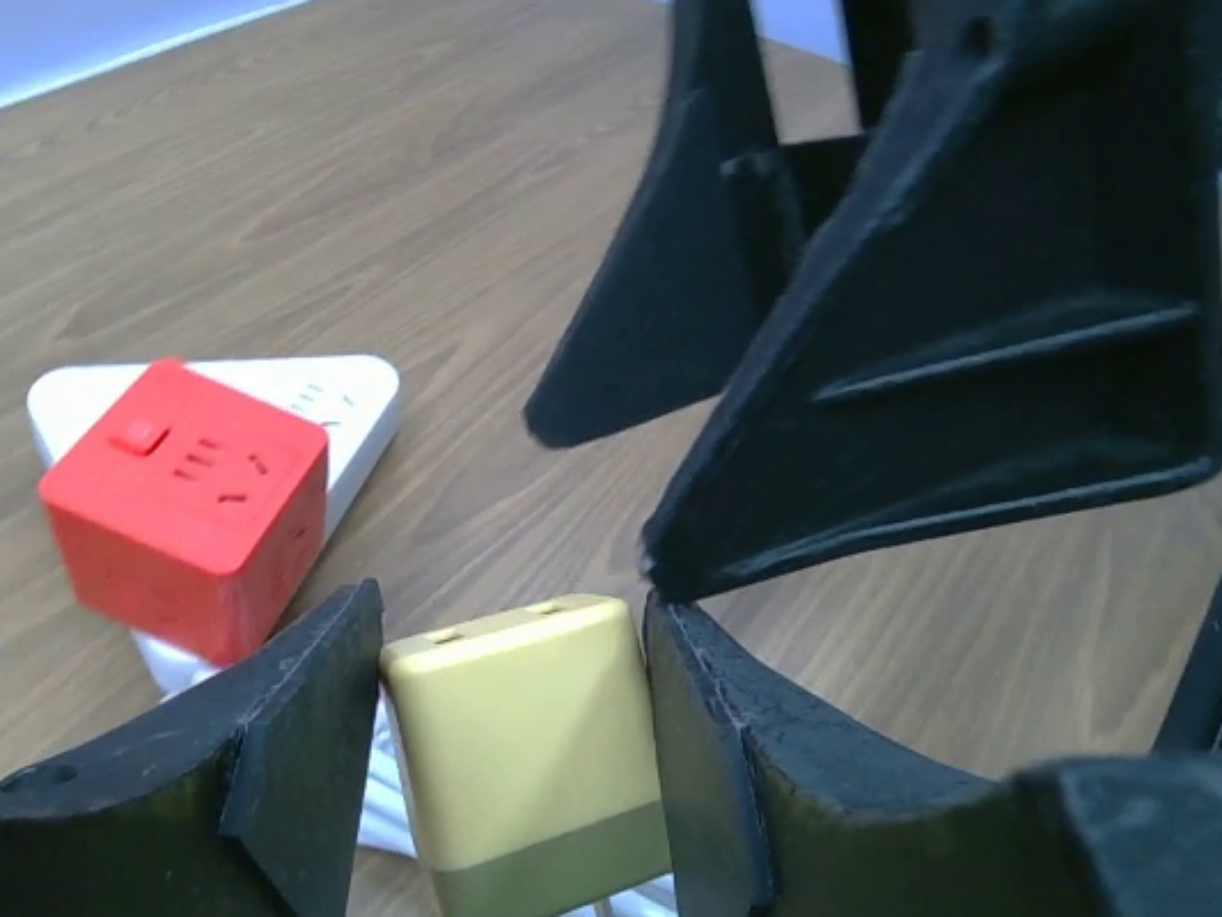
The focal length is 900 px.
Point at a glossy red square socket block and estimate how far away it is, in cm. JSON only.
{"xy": [186, 505], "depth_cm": 24.1}
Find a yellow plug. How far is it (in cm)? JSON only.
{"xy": [523, 711], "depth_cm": 13.5}
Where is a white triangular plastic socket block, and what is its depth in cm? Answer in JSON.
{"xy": [345, 395], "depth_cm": 35.4}
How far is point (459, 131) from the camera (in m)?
0.566
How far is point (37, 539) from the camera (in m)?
0.342
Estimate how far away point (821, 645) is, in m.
0.324
